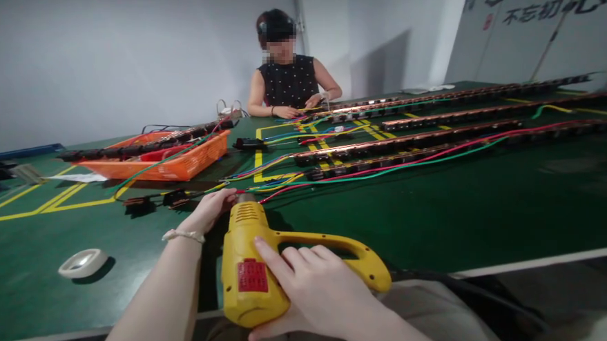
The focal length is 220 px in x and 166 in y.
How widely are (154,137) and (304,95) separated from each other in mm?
843

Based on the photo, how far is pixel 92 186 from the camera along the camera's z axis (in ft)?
2.08

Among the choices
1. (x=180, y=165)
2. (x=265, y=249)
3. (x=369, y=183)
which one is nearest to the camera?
(x=265, y=249)

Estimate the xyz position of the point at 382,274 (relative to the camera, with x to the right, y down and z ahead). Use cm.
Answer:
(8.6, 15.3, 25.3)

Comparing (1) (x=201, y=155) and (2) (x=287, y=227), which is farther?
(1) (x=201, y=155)

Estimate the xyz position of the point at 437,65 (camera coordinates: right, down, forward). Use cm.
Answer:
(169.4, -177.5, 290.2)

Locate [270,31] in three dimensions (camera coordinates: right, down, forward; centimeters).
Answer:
(-15.2, -84.6, 99.8)

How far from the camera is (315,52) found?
2301mm

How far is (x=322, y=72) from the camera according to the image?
126.2cm

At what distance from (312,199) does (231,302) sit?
0.26 metres

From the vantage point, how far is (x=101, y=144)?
1.23 meters

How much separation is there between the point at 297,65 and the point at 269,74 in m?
0.17

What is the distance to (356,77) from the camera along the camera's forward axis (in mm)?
2625

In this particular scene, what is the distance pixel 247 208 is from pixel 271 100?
111.5 centimetres

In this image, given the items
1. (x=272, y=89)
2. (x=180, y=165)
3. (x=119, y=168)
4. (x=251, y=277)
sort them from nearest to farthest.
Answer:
(x=251, y=277), (x=180, y=165), (x=119, y=168), (x=272, y=89)

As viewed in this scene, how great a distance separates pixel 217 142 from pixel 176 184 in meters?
0.21

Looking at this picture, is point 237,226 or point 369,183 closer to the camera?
point 237,226

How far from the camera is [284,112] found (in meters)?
1.06

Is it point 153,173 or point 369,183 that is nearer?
point 369,183

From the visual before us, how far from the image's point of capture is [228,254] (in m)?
0.27

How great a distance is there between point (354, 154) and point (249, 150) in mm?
363

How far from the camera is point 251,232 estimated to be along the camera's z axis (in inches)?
11.51

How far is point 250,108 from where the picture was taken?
1235mm
